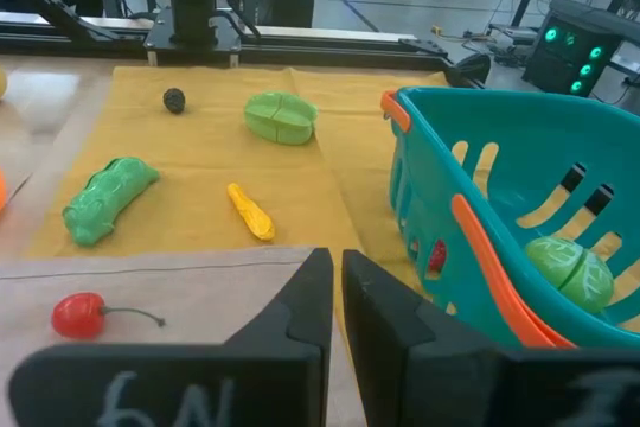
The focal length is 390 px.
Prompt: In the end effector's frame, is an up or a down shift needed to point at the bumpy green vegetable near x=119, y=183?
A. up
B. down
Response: B.

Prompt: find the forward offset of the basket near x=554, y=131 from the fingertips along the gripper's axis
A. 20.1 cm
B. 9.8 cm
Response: A.

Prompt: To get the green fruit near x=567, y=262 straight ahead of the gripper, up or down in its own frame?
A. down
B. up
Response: A.

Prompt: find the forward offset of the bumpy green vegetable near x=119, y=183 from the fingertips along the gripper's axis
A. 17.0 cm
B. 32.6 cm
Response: A.

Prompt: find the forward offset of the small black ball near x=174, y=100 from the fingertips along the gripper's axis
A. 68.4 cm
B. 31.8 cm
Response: B.

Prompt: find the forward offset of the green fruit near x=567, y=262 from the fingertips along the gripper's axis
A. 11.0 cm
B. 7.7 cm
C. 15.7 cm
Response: A.

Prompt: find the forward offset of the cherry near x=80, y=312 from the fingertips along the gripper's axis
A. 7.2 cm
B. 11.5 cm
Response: A.

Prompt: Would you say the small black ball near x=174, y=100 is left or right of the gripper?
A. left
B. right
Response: A.

